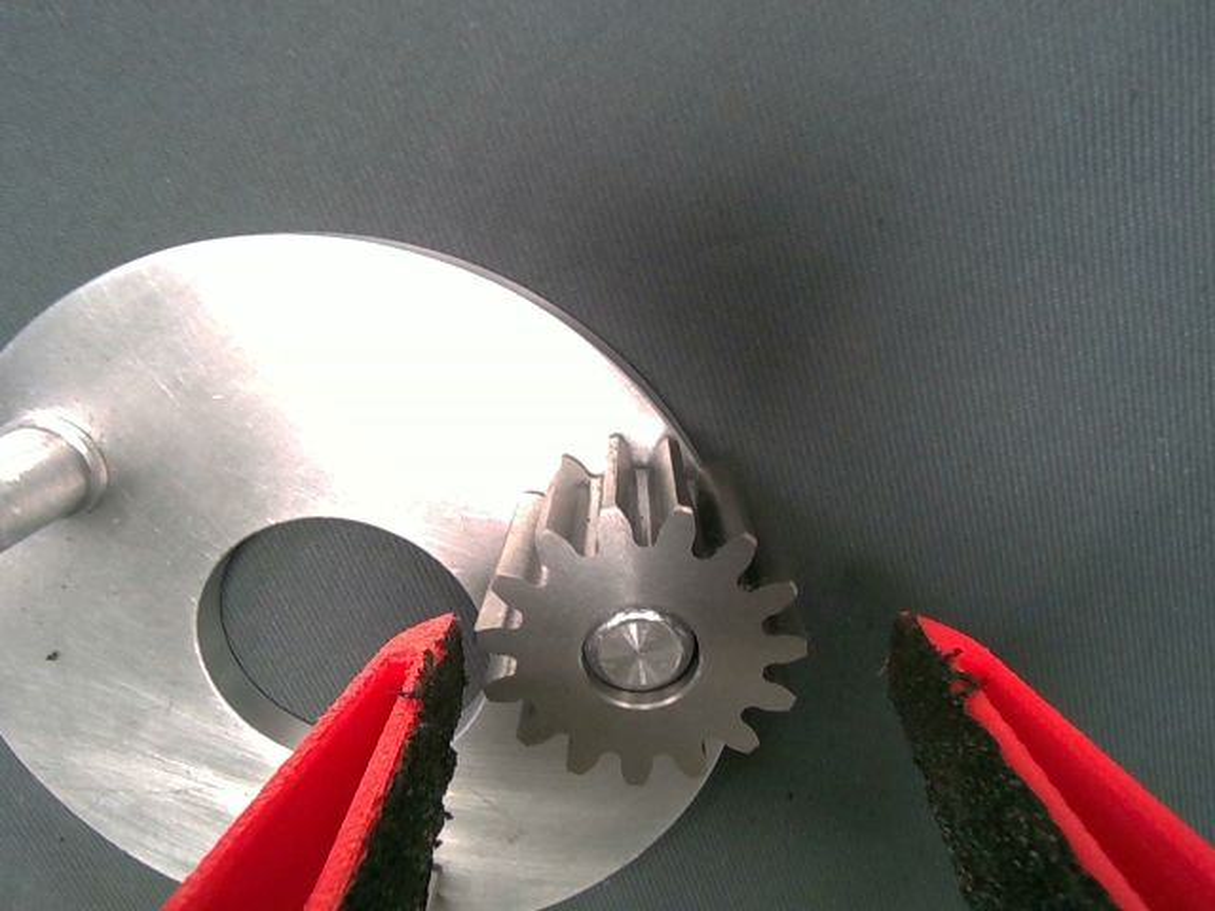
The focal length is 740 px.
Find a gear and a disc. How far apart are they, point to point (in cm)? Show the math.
Gear: pixel (642, 646), depth ≈ 9.0 cm
Disc: pixel (285, 378), depth ≈ 10.3 cm
Offset in the image plane ≈ 6.1 cm
Depth offset = 10.3 - 9.0 = 1.3 cm
Straight-line distance = √(offset in the image plane² + depth offset²) = √(6.1² + 1.3²) = 6.2 cm
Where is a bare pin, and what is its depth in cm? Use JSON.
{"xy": [38, 475], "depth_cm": 10.0}
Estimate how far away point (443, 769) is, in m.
0.086
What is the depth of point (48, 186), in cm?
10.2
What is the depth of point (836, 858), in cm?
14.1
